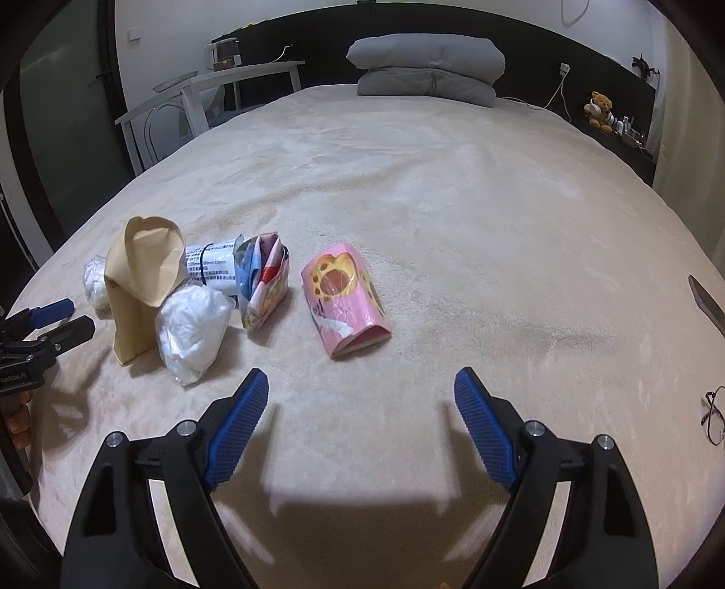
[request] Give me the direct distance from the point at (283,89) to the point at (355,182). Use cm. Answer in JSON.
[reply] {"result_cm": 170.9}
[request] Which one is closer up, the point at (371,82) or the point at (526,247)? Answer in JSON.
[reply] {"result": "point at (526,247)"}
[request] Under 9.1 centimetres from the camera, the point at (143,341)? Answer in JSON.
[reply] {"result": false}
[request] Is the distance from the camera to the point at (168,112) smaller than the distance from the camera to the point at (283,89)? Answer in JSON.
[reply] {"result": true}
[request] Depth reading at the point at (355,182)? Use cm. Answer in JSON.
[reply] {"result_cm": 27.2}
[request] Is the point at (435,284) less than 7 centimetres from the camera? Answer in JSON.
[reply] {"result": false}
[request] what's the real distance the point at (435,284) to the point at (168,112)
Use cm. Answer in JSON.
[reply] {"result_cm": 173.9}
